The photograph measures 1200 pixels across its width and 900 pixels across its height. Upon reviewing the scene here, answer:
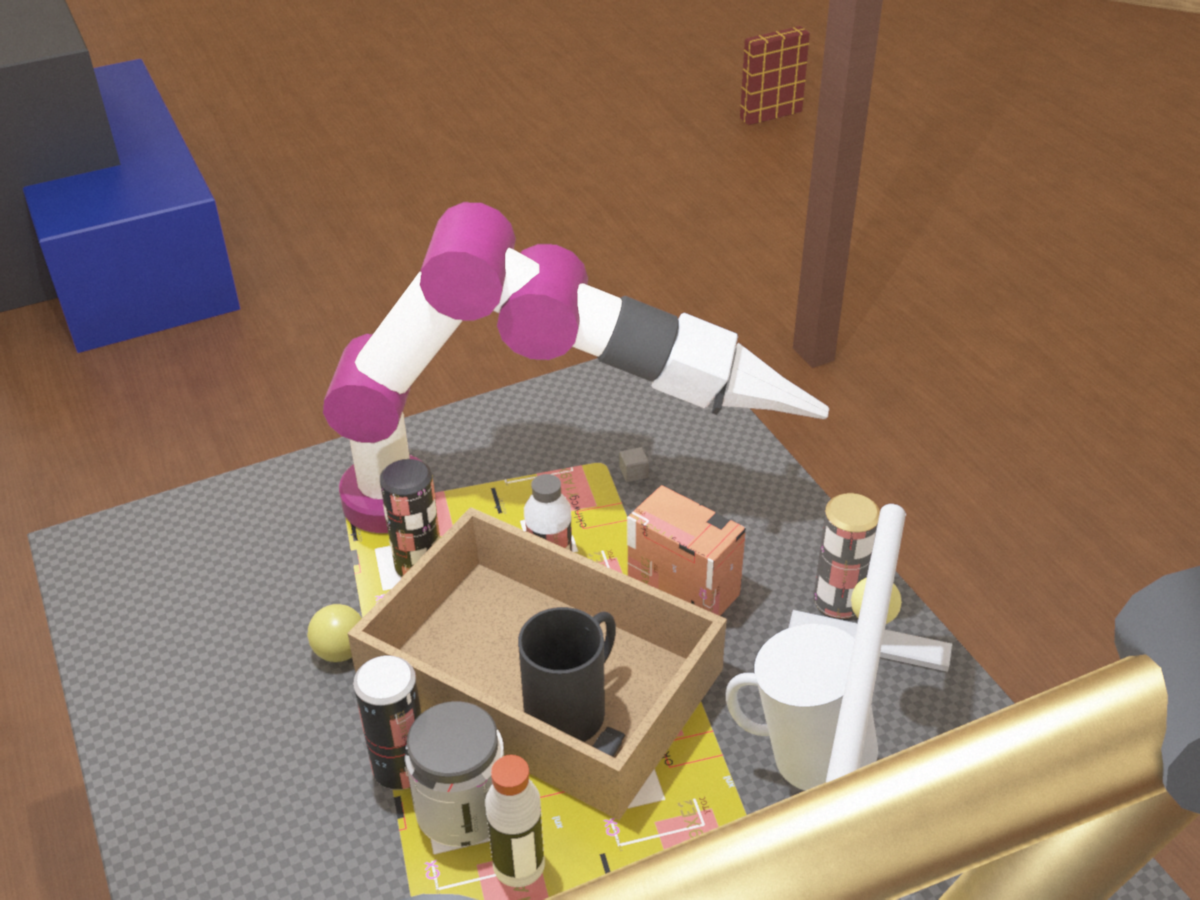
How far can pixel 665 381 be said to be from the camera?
1317 millimetres

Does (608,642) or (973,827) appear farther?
(608,642)

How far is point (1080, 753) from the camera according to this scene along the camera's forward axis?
636mm

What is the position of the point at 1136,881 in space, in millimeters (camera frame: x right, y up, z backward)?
(461, -370, -1138)

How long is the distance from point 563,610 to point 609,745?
133 millimetres

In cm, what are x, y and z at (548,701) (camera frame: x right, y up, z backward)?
(-4.7, -22.8, -120.2)

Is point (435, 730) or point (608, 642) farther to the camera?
point (608, 642)

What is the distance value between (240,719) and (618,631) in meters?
0.380

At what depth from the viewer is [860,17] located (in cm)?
224.9

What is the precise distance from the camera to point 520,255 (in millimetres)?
1273

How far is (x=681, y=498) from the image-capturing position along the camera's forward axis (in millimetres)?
1355

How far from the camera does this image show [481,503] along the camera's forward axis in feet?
4.909

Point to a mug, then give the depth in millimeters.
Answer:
(560, 650), 1267 millimeters

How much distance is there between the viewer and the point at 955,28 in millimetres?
3966

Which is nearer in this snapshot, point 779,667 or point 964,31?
point 779,667

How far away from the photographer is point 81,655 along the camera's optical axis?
1.339 metres

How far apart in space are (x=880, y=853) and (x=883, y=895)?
25 millimetres

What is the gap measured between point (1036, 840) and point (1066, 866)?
81mm
